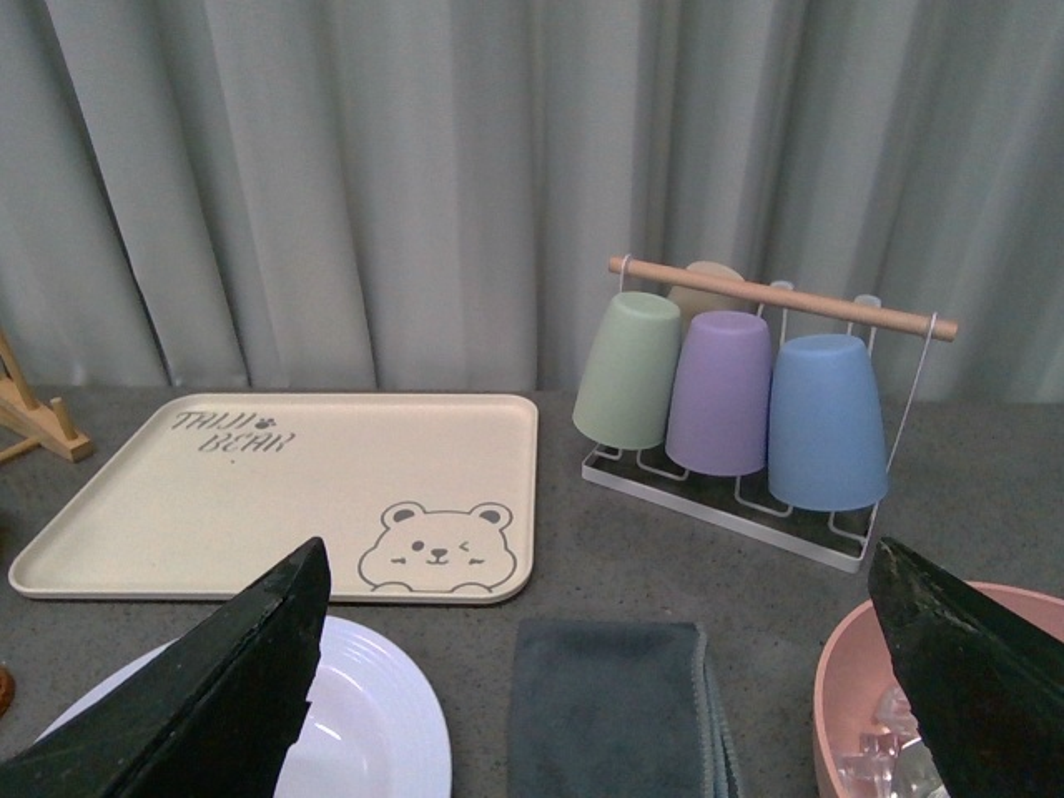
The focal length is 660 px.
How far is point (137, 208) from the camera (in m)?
0.597
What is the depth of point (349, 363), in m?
0.701
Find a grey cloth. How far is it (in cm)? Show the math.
Pixel: (607, 707)
Edge pixels: (511, 709), (720, 709)
Apparent span = 720 − 511 = 209 px
Real span ≈ 11.8 cm
Distance = focal length × real span ÷ apparent span = 660 × 11.8 ÷ 209 = 37.3 cm
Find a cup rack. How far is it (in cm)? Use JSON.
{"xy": [727, 512], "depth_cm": 51.6}
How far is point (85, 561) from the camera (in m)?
0.500
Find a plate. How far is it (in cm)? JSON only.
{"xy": [374, 724], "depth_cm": 35.7}
